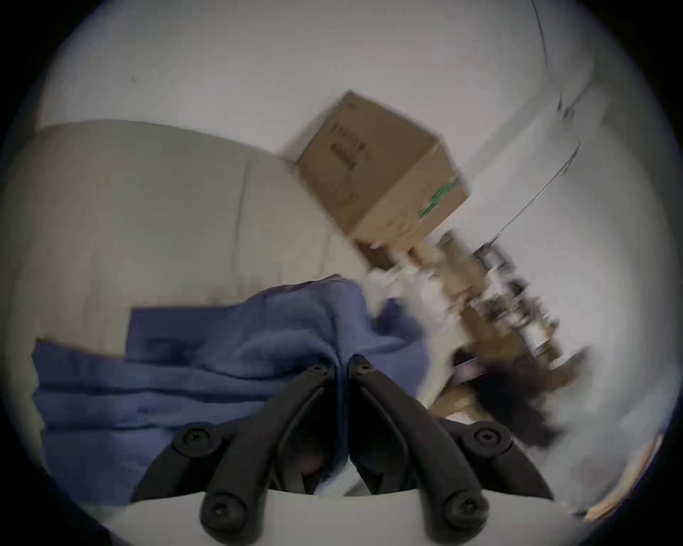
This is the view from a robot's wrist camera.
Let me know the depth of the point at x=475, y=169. 150.2cm
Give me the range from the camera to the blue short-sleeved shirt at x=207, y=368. 17.9cm
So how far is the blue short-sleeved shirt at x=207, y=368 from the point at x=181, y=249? 22.2cm
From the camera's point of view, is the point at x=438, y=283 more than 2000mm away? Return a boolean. false
